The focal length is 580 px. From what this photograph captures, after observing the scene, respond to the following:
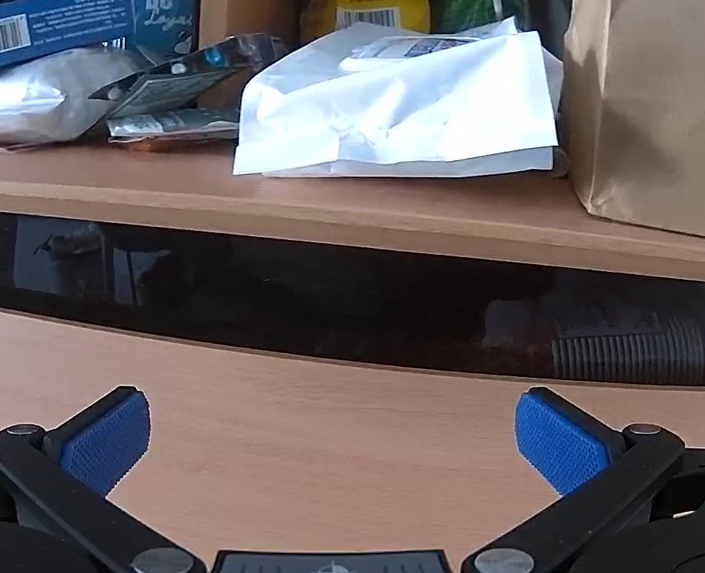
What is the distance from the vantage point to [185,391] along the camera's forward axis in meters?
0.245

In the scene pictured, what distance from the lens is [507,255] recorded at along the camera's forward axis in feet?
0.573

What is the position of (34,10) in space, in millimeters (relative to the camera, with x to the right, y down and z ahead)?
(-152, -131, 223)

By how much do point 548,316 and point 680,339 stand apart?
0.362 ft

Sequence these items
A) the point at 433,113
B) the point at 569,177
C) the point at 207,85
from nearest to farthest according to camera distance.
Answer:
the point at 433,113, the point at 569,177, the point at 207,85

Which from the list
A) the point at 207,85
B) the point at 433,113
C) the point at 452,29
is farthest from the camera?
the point at 452,29

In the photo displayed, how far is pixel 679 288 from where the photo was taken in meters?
0.408

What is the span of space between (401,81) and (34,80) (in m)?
0.166

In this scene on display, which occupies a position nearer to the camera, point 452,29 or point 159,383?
point 159,383

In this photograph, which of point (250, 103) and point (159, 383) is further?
point (159, 383)

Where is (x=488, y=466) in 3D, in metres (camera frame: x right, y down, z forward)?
(0.061, 0.081, 0.246)

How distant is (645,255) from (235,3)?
0.239 m

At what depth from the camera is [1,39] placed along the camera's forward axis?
8.44 inches

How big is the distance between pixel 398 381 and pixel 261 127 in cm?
11.5

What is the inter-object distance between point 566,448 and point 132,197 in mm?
150

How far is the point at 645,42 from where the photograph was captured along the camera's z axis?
158 millimetres

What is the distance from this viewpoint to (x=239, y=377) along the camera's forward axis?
0.239 m

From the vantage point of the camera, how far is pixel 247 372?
238mm

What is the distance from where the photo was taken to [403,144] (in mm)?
171

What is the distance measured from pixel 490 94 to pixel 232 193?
88 mm

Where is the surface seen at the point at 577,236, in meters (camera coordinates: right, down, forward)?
(0.070, -0.015, 0.170)

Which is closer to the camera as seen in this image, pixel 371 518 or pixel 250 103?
pixel 250 103

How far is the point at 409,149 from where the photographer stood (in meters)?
0.171
